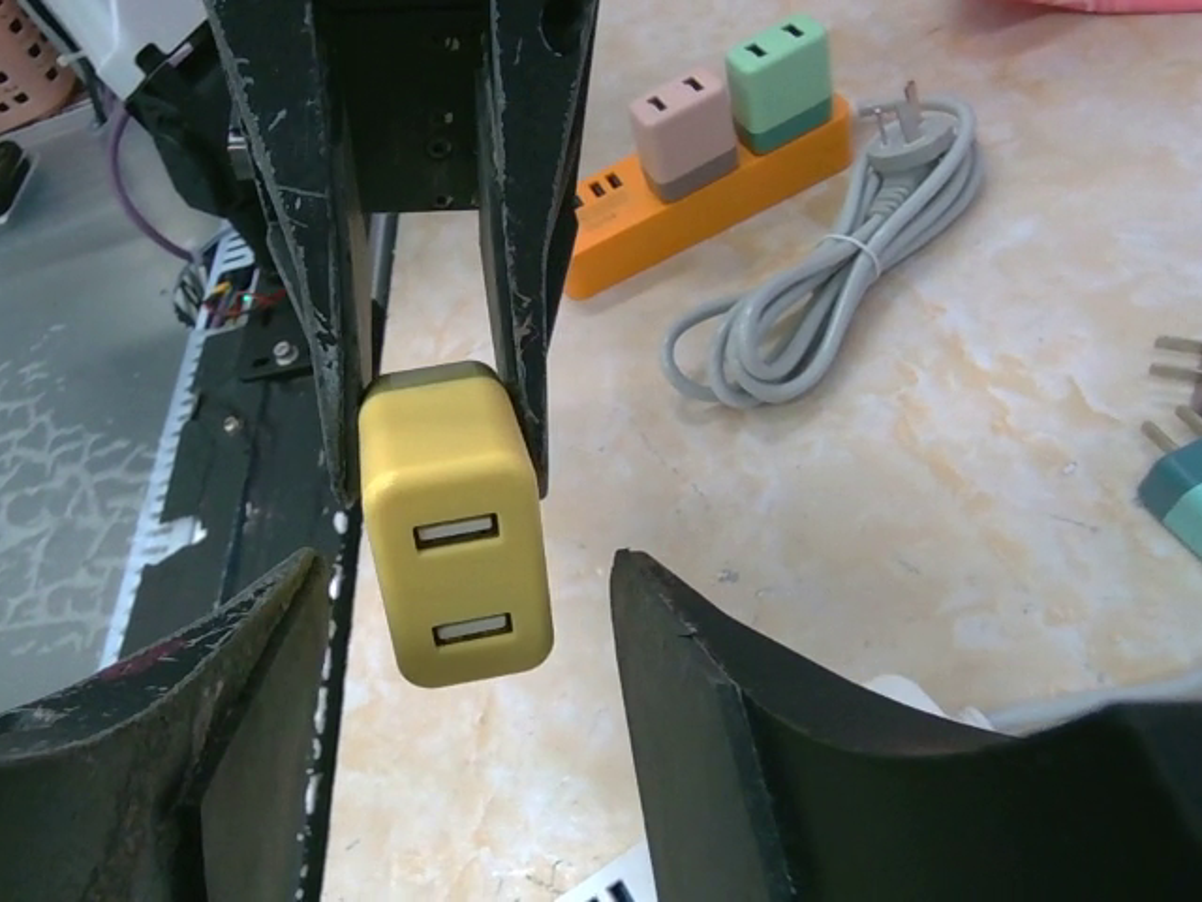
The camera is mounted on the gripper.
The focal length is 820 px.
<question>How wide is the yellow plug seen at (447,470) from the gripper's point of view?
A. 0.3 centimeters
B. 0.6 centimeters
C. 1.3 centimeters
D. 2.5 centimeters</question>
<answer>D.</answer>
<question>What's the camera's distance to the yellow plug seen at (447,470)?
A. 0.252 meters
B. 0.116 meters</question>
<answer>B.</answer>
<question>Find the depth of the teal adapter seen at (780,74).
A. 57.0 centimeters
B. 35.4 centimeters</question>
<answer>B.</answer>
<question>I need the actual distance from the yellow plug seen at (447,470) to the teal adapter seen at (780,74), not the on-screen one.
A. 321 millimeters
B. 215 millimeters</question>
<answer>A.</answer>
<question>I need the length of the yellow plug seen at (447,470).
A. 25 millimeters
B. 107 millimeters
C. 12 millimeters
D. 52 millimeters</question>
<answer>D.</answer>
